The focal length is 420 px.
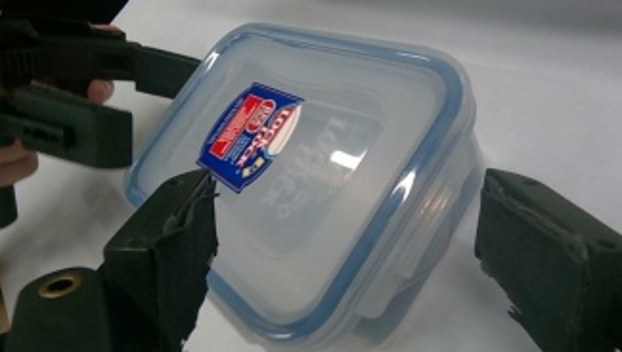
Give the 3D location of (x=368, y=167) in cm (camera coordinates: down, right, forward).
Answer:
(-0.2, 1.5, 10.9)

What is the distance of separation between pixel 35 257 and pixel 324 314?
27.9 centimetres

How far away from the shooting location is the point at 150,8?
39.3 cm

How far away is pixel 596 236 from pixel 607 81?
0.319 feet

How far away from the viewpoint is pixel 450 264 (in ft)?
0.452

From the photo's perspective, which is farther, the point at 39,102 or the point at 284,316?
the point at 39,102

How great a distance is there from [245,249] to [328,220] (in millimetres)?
27

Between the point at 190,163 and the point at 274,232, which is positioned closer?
the point at 274,232

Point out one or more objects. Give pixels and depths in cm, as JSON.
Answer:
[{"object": "red-and-blue label", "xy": [245, 138], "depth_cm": 14.0}]

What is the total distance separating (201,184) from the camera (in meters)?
0.088

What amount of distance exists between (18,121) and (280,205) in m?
0.098

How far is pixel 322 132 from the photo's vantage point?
12.3 centimetres

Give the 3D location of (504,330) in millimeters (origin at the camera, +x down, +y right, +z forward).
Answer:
(45, 56, 121)

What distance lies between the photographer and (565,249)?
0.224ft

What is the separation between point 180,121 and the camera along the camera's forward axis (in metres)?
0.170

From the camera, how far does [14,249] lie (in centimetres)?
31.4

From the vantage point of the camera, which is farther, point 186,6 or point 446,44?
point 186,6

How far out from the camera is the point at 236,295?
11.3 centimetres
